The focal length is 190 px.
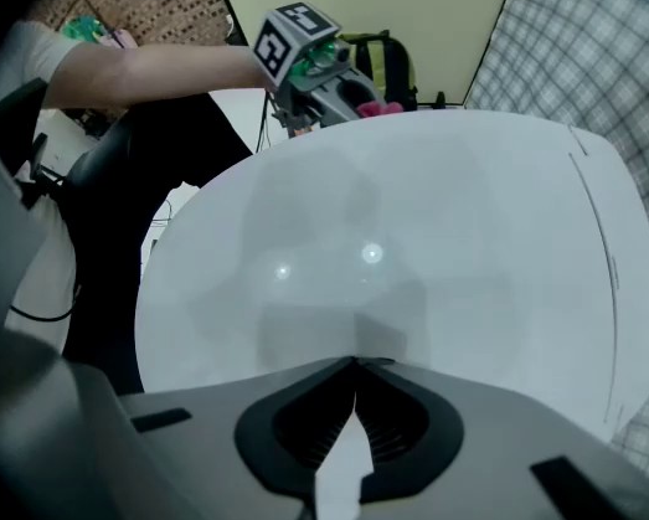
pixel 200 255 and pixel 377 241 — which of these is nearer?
pixel 377 241

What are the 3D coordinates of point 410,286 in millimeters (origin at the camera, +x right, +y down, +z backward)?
(59, 18, -120)

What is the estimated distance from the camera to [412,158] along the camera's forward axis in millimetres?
129

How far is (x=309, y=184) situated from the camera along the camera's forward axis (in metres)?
0.147

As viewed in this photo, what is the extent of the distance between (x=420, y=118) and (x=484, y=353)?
0.203 meters

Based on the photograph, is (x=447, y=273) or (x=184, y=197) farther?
(x=184, y=197)

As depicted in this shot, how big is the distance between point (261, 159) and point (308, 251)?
101 millimetres

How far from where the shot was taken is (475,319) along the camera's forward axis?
10.3 centimetres

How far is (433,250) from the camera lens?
118 millimetres

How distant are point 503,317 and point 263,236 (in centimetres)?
19.9

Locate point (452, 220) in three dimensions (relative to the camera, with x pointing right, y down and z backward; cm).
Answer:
(9.3, -3.1, -11.7)

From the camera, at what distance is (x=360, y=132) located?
142 millimetres

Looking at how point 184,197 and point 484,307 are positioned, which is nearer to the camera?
point 484,307

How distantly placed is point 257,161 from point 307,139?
5.0 centimetres

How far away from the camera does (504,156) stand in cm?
10.8

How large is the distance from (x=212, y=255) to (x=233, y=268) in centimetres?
2.9

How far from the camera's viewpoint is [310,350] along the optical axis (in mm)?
136

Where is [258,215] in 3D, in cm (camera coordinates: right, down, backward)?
(-5.6, -3.8, -15.5)

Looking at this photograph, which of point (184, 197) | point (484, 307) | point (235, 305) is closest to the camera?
point (484, 307)

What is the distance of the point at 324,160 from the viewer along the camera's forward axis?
146 mm

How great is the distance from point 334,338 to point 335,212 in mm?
94

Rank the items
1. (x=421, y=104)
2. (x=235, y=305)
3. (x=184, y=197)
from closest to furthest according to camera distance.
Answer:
(x=235, y=305), (x=421, y=104), (x=184, y=197)

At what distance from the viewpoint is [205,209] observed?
0.562 feet
